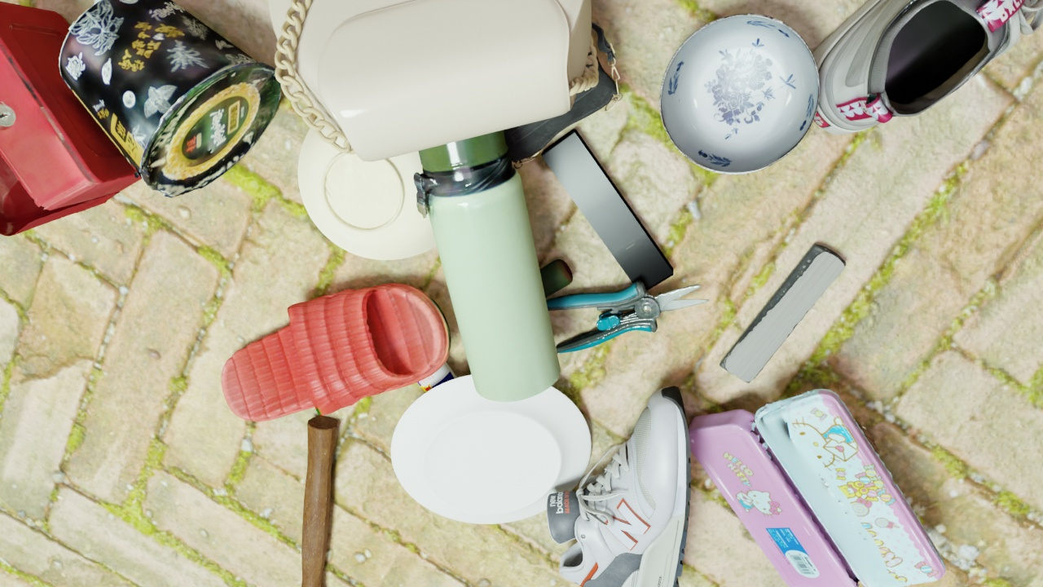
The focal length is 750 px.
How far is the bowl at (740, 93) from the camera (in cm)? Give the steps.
Opposite edges: (661, 93), (819, 93)
Physical size across the line of sight: about 12.0 cm
Apparent size = 819 - 661 = 158 px
Distance = focal length * physical size / apparent size = 750 * 12.0 / 158 = 57.0 cm
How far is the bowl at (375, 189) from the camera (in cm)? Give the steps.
Opposite edges: (297, 168), (421, 168)
Physical size across the line of sight: about 10.2 cm
Apparent size = 421 - 297 = 124 px
Distance = focal length * physical size / apparent size = 750 * 10.2 / 124 = 61.7 cm
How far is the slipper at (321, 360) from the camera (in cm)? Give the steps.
Opposite edges: (222, 389), (443, 316)
Physical size across the line of sight: about 20.9 cm
Apparent size = sqrt((443 - 222)^2 + (389 - 316)^2) = 233 px
Distance = focal length * physical size / apparent size = 750 * 20.9 / 233 = 67.3 cm
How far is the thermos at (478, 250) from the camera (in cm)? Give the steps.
Opposite edges: (457, 141), (521, 399)
Physical size across the line of sight: about 21.0 cm
Apparent size = sqrt((521 - 457)^2 + (399 - 141)^2) = 266 px
Distance = focal length * physical size / apparent size = 750 * 21.0 / 266 = 59.2 cm
